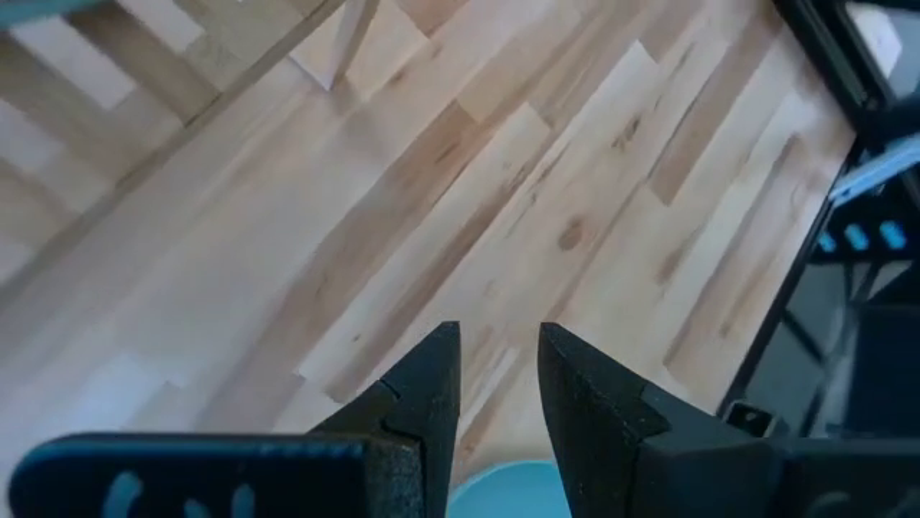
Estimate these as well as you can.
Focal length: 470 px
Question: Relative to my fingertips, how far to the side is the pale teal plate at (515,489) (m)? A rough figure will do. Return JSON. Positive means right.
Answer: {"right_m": 0.03}

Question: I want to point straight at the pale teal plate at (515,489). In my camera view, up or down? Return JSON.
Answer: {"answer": "down"}

